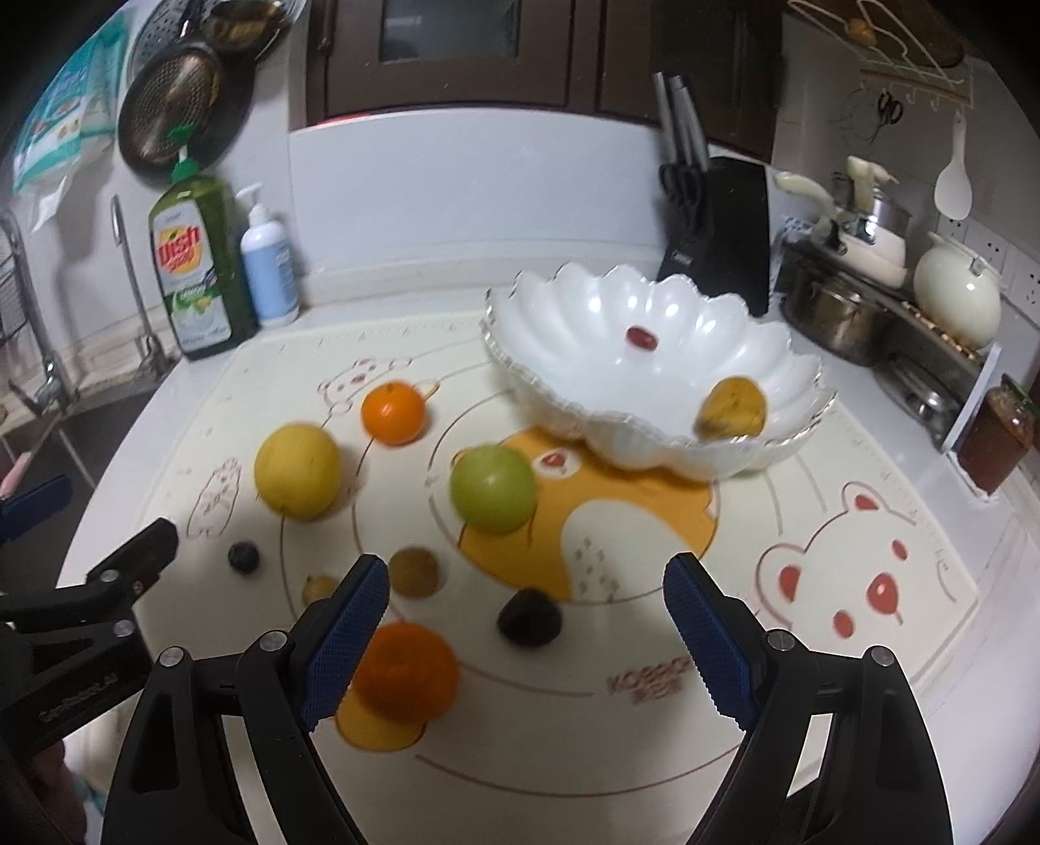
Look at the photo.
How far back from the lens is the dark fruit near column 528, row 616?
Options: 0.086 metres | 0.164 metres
0.164 metres

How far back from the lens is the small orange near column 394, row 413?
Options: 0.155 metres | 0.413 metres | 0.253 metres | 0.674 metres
0.253 metres

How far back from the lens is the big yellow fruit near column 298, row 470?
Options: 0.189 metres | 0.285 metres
0.189 metres

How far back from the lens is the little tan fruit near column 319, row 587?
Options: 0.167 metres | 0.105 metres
0.167 metres

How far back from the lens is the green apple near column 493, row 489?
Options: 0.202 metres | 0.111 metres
0.202 metres

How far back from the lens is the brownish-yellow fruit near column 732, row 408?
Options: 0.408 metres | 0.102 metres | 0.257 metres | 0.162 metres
0.257 metres

